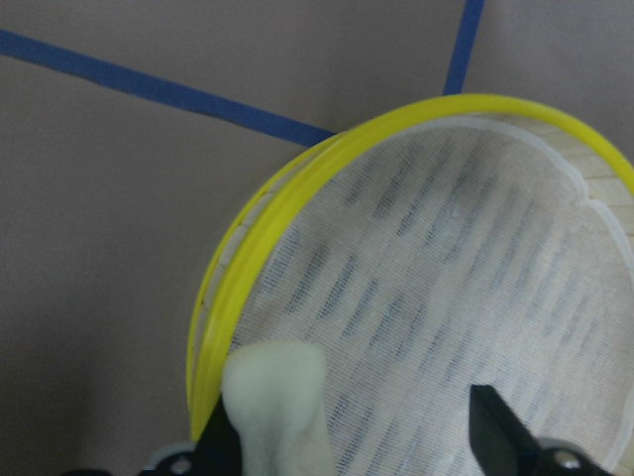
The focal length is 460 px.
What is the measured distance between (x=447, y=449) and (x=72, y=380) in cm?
17.2

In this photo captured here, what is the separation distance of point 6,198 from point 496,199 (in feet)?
0.693

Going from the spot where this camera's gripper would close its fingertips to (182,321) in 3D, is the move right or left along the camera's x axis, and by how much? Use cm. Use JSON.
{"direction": "left", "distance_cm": 7.2}

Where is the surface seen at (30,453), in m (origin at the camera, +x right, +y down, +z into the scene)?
(-0.118, 0.087, 0.184)

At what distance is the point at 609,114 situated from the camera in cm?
27.4

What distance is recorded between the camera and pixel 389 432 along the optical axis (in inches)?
8.32

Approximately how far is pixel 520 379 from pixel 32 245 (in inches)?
9.14

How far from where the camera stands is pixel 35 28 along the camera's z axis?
0.176m

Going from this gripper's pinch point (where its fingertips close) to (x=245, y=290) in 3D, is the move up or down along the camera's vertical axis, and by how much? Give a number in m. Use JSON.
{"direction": "up", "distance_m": 0.042}

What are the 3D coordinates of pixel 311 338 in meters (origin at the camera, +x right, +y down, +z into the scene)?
(-0.004, 0.043, 0.195)

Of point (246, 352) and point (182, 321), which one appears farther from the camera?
point (182, 321)

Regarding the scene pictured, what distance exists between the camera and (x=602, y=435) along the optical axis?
23.9 centimetres

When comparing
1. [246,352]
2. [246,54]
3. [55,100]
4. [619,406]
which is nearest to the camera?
[246,352]

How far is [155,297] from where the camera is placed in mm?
196

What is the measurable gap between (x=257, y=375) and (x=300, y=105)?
0.130 metres

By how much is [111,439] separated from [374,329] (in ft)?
0.400

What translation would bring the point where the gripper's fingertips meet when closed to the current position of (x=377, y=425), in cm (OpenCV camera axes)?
(1.4, 2.8, 4.9)

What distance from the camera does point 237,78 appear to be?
0.662 feet

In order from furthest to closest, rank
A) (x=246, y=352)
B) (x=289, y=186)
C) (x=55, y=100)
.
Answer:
(x=55, y=100), (x=289, y=186), (x=246, y=352)

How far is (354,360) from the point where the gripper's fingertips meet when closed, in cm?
4.3

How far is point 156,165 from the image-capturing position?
0.634 feet

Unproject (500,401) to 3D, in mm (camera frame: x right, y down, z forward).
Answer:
(54, 49, 137)

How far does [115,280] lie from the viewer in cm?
19.1

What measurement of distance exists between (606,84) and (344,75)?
168 millimetres

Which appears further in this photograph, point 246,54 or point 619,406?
point 619,406

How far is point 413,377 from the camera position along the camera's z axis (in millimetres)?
214

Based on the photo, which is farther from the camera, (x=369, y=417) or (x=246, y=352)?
(x=369, y=417)
